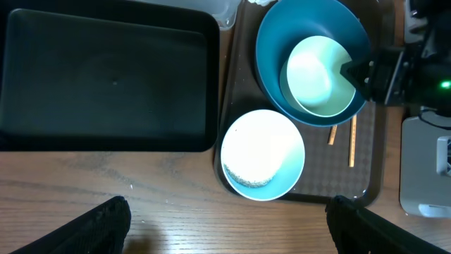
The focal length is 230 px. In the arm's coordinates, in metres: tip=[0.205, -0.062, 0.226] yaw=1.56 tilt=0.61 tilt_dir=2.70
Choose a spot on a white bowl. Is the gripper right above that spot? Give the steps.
White bowl: at (262, 151)
Where the gripper would land: (179, 165)
Offset right in the image ≈ 0.119 m
Offset up in the image ≈ 0.021 m
Image right, in the arm's axes = (cos(yaw), sin(yaw)) = (cos(1.56), sin(1.56)) = (0.011, 1.000)
Image up, in the arm's axes = (-sin(yaw), cos(yaw)) = (-1.000, 0.011)
Move = offset right · image right + offset up · image up = 0.119 · (0.011, 1.000) + 0.021 · (-1.000, 0.011) = (-0.020, 0.119) m
New position = tip + move = (0.205, -0.062) + (-0.020, 0.119) = (0.185, 0.057) m
Length of the move = √((-0.020)² + 0.119²) = 0.121 m
Lined up (within 0.02 m)? 0.121 ≥ 0.02, so no
